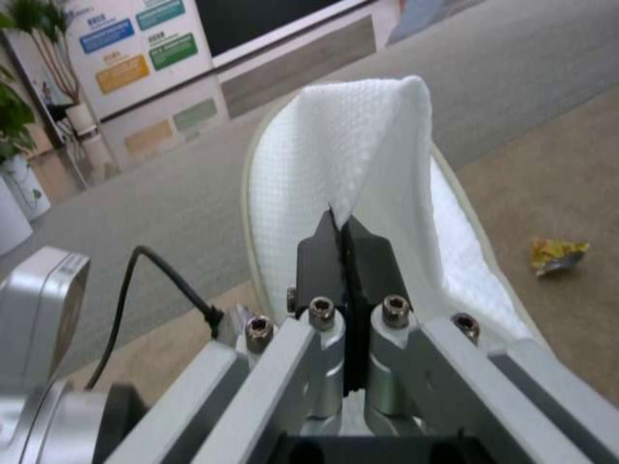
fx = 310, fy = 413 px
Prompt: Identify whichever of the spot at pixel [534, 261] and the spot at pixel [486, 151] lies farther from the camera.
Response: spot at pixel [486, 151]

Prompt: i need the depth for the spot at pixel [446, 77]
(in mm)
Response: 1782

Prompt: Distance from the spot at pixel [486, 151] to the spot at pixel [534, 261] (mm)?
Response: 494

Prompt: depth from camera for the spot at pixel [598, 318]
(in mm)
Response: 557

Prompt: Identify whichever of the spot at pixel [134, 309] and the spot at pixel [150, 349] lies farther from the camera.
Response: spot at pixel [134, 309]

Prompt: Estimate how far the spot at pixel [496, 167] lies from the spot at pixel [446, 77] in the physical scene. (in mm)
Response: 960

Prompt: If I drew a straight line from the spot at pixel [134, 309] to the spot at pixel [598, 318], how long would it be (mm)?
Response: 1268

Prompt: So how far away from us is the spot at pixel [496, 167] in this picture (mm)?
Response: 991

